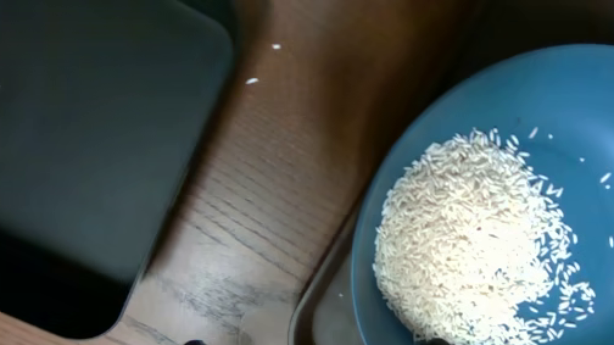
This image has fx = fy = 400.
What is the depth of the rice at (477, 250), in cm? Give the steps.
Actual size ≈ 11.4 cm
Edge pixels: (383, 294), (562, 211)
Size in the image = √((562 - 383)² + (294 - 211)²) = 197 px
Distance = focal length · actual size / size in the image = 400 · 11.4 / 197 = 23.1 cm
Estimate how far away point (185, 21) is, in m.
0.20
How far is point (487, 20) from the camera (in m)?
0.21
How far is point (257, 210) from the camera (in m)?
0.23
